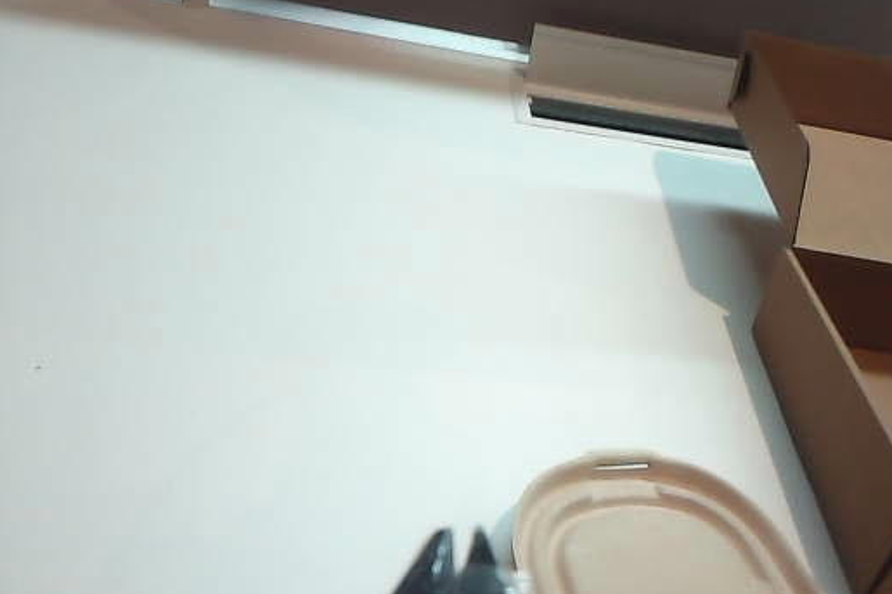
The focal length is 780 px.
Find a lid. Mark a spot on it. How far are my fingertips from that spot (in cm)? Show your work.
Where the fingertips would meet: at (460, 561), depth ≈ 9.5 cm
Lid: at (648, 556), depth ≈ 32.0 cm
Ahead = object depth − fingertip depth = 32.0 − 9.5 = 22.5 cm
Right of the fingertips ≈ 5.4 cm
Down from the fingertips ≈ 8.8 cm
Total distance = √(ahead² + right² + down²) = √(22.5² + 5.4² + 8.8²) = 24.8 cm
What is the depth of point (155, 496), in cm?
30.1
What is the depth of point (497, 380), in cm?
39.4
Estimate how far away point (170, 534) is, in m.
0.289
